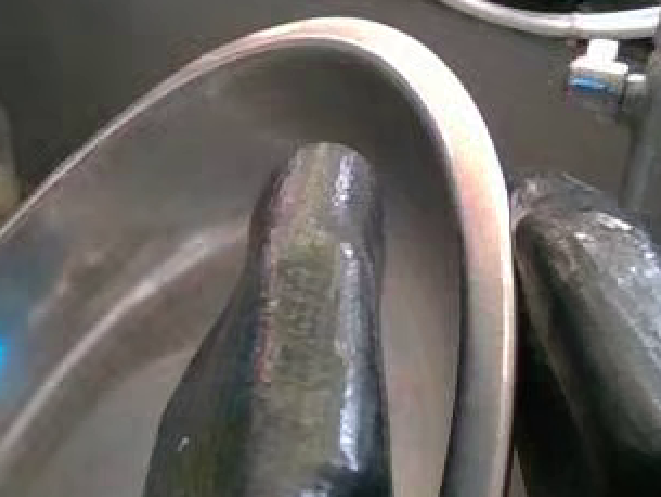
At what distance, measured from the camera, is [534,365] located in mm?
73

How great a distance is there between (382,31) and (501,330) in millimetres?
79

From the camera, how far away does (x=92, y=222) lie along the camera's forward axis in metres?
0.211

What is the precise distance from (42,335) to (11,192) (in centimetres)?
25.7

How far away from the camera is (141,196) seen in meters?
0.205

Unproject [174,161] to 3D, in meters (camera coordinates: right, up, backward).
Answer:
(-0.035, 0.020, -0.198)

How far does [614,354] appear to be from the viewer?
0.065 m

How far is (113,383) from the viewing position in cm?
20.7

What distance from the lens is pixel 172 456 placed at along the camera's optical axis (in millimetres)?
64

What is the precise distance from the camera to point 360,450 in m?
0.061

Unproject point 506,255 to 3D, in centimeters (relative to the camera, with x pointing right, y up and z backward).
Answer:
(1.6, -0.1, -8.0)

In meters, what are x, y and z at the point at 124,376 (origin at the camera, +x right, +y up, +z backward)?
(-0.048, -0.030, -0.207)

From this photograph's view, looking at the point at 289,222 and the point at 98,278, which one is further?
the point at 98,278

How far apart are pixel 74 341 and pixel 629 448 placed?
17.5cm

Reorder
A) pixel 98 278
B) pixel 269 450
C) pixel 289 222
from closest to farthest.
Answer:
pixel 269 450 → pixel 289 222 → pixel 98 278

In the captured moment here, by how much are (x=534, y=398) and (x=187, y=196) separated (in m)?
0.139

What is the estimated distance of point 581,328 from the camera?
0.224 feet

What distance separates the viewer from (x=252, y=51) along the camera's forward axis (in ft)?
0.559

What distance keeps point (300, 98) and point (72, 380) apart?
0.313 feet

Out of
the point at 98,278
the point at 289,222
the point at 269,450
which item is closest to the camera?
the point at 269,450

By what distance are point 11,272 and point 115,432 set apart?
5.0cm
